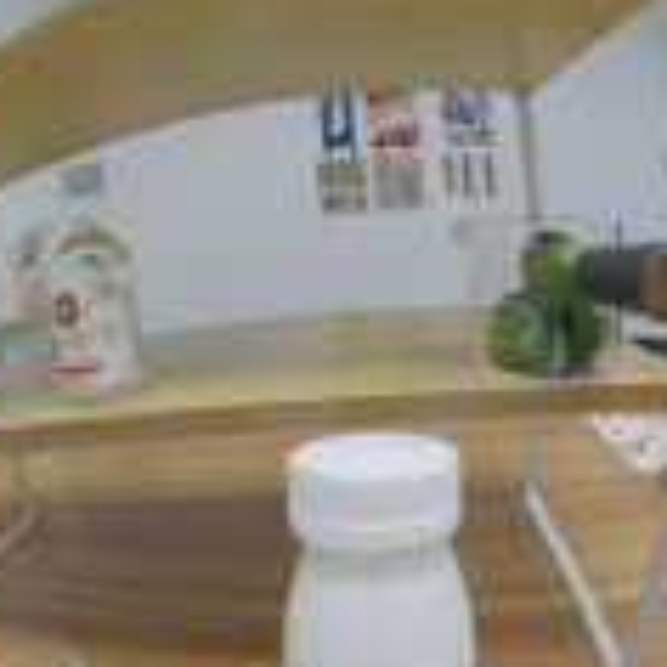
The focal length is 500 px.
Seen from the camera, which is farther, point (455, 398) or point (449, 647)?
point (455, 398)

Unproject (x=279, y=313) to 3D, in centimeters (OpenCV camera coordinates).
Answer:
(-22.2, -8.7, 204.6)

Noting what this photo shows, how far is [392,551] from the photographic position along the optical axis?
81 millimetres

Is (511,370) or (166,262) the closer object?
(511,370)

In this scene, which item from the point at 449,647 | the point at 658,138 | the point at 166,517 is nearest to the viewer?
the point at 449,647

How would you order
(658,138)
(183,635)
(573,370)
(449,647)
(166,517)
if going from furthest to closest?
1. (658,138)
2. (166,517)
3. (183,635)
4. (573,370)
5. (449,647)

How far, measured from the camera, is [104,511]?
0.416m

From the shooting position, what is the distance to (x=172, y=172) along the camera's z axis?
77.73 inches

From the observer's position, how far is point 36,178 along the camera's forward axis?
1476 millimetres

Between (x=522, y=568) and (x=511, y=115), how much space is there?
6.489 ft

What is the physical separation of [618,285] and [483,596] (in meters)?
0.230

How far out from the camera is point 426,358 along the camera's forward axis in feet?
0.639

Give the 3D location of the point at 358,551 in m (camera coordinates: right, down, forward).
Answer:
(0.004, 0.038, 0.081)

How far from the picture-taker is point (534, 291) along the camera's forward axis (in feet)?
0.488

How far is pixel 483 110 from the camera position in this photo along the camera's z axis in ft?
6.002

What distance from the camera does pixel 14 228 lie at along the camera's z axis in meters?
1.294

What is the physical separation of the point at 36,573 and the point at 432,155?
6.304 ft

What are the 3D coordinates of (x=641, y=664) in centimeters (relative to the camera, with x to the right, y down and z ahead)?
(16.2, 16.4, 17.6)

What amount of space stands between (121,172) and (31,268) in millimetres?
834

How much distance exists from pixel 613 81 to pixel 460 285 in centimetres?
124.7

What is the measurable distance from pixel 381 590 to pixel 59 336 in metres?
0.161

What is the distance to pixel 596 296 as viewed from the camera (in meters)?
0.123
